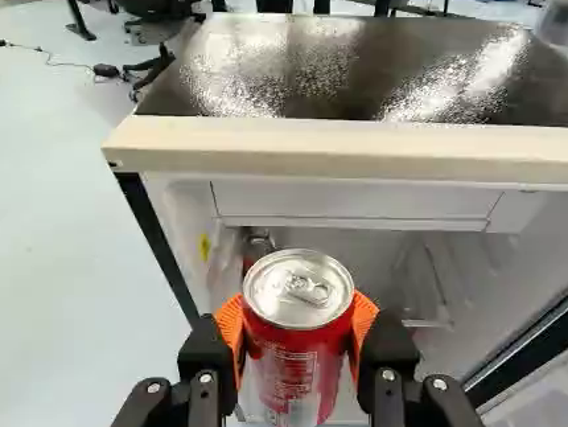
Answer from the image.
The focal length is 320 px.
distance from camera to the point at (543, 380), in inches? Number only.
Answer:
11.1
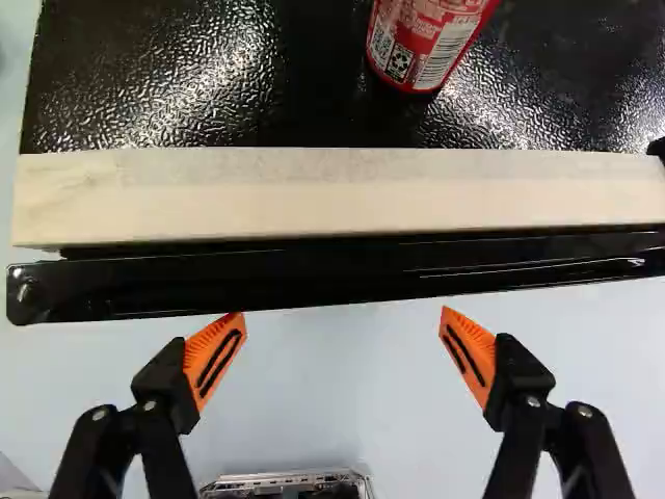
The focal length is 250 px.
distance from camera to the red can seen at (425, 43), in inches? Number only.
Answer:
4.7
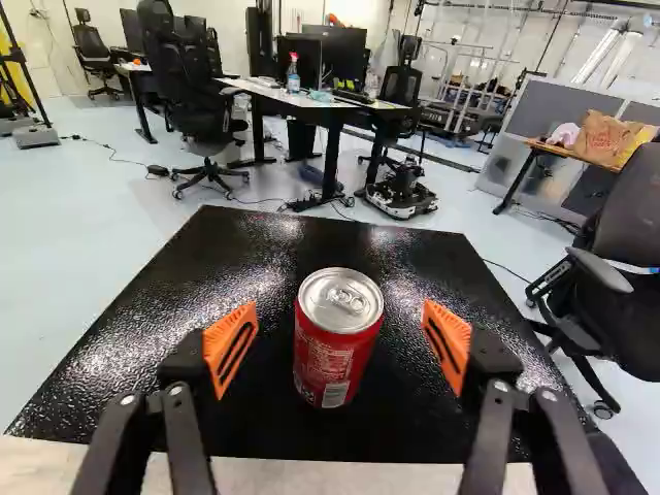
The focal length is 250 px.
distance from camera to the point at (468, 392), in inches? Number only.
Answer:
4.7
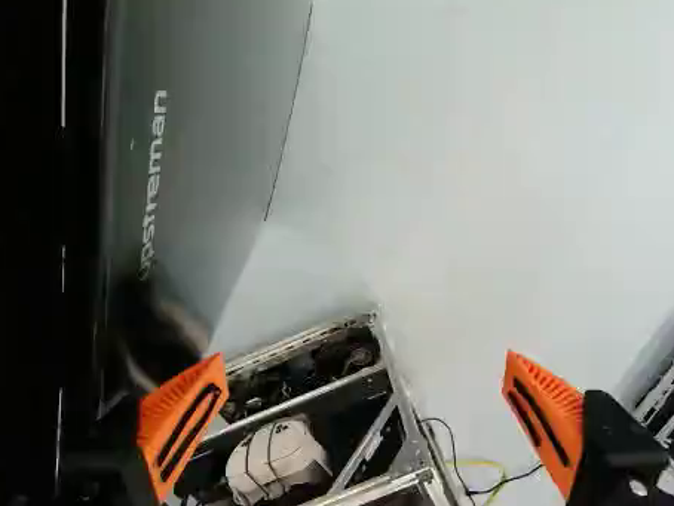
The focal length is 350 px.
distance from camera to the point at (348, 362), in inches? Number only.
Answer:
35.7
